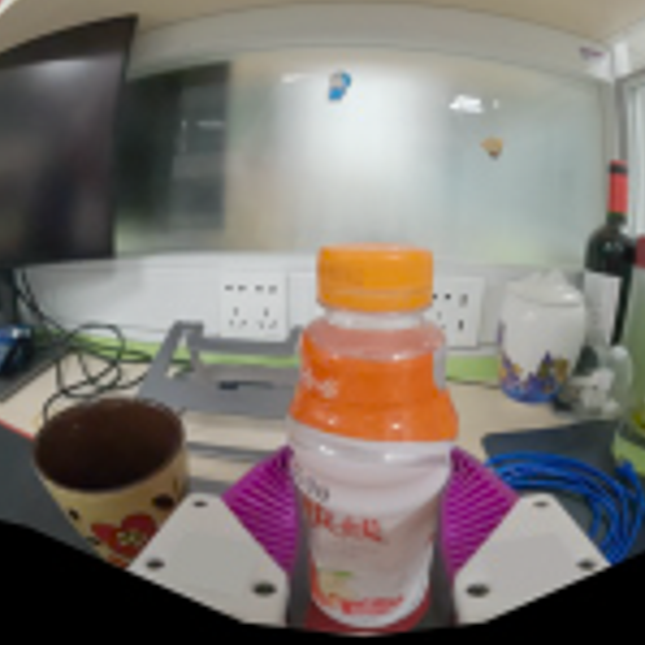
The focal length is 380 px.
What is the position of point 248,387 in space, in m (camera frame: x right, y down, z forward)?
(-0.068, 0.060, 0.341)

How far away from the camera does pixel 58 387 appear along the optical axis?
1.272 feet

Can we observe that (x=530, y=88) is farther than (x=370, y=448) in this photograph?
Yes

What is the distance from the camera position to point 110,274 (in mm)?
461

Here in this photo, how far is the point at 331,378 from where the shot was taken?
3.94 inches

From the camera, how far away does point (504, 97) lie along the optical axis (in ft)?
1.208

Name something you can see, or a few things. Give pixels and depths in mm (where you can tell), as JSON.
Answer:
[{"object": "dark bottle", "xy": [616, 257], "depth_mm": 321}, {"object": "dark monitor", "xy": [19, 158]}, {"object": "white cup", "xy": [538, 335], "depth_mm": 323}, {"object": "brown mug", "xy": [110, 474], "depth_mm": 199}, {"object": "upright plastic bottle", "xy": [370, 448], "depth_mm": 95}]

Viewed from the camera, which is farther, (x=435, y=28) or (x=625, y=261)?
(x=435, y=28)

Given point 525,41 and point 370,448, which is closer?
point 370,448

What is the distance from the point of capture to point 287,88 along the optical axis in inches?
15.51

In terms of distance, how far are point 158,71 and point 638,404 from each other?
26.88 inches

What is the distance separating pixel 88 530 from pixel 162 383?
22.2cm

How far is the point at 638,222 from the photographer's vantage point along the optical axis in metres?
0.353

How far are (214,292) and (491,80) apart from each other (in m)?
0.437

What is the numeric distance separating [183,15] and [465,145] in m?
0.409

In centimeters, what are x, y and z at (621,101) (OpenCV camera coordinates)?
(39.1, -29.0, 31.4)

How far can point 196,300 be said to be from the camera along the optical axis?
459 millimetres

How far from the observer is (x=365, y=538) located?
0.338 feet
